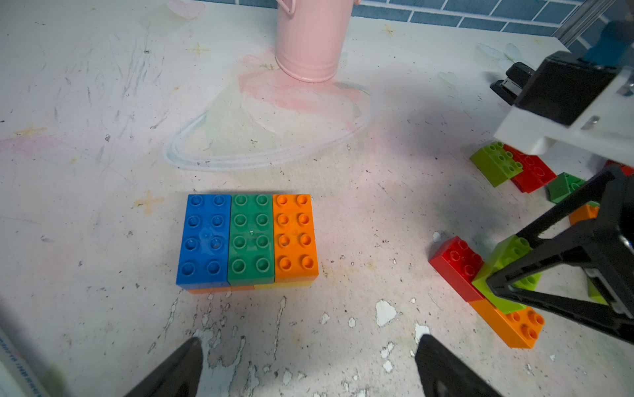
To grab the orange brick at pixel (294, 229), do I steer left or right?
Easy: left.
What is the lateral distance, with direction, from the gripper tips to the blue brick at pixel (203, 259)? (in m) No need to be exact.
0.07 metres left to line up with the blue brick at pixel (203, 259).
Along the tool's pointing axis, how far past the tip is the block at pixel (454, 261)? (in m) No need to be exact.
Roughly 0.10 metres ahead of the tips.
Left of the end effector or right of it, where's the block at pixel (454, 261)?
Going by the photo, right.
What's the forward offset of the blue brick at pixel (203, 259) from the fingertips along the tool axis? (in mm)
Around 61 millimetres to go.
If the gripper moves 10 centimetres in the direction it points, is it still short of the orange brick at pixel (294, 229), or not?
no
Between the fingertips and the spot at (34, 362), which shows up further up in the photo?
In the photo, the fingertips appear further up.
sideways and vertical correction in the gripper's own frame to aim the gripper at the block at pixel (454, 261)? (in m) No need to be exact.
To line the gripper up with the block at pixel (454, 261) in its own frame, it should move 0.13 metres right and 0.04 metres down.
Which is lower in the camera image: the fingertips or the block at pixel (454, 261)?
In the camera image, the fingertips appear lower than the block at pixel (454, 261).
